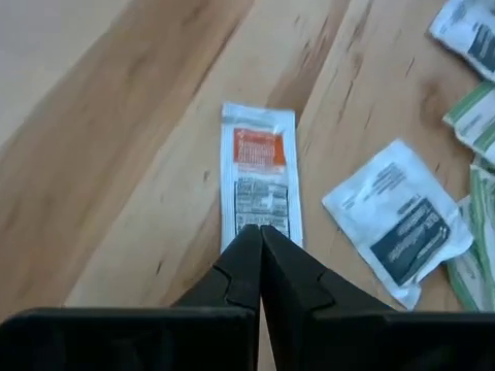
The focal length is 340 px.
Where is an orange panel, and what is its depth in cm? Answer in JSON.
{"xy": [258, 146], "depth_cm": 13.4}
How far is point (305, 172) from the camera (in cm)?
13.7
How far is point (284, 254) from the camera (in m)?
0.083
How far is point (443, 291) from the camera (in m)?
0.138
